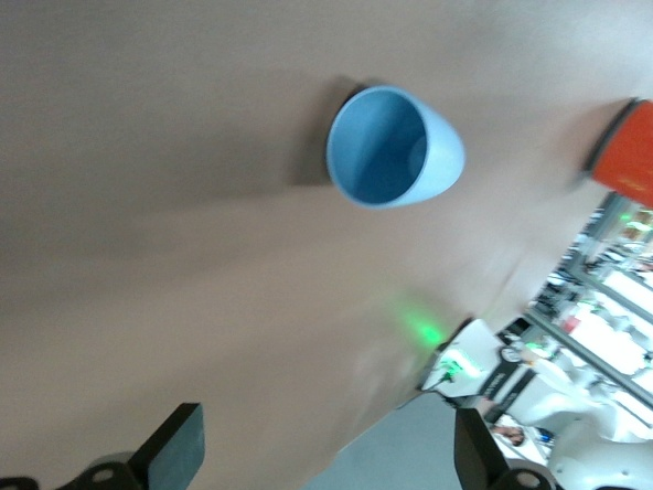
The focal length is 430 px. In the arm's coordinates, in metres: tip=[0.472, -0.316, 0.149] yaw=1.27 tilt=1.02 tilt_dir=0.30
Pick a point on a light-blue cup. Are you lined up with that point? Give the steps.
Light-blue cup: at (395, 153)
Where the gripper would land, going straight down: (146, 226)
Offset right in the picture ~ 0.195 m
Offset up in the picture ~ -0.041 m (measured in the arm's xy plane; from this camera angle, the point appears above the landing spot)
Picture right, in the arm's axes = (cos(yaw), sin(yaw)) = (cos(1.27), sin(1.27)) = (0.296, 0.955)
Picture up, in the arm's axes = (-sin(yaw), cos(yaw)) = (-0.955, 0.296)
Move = offset right * picture right + offset up * picture up = 0.195 * (0.296, 0.955) + (-0.041) * (-0.955, 0.296) = (0.097, 0.174) m
New position = tip + move = (0.472, -0.316) + (0.097, 0.174) = (0.569, -0.142) m
Distance to move = sqrt(0.097**2 + 0.174**2) = 0.199 m
Lined up (within 0.02 m)? 0.199 >= 0.02, so no
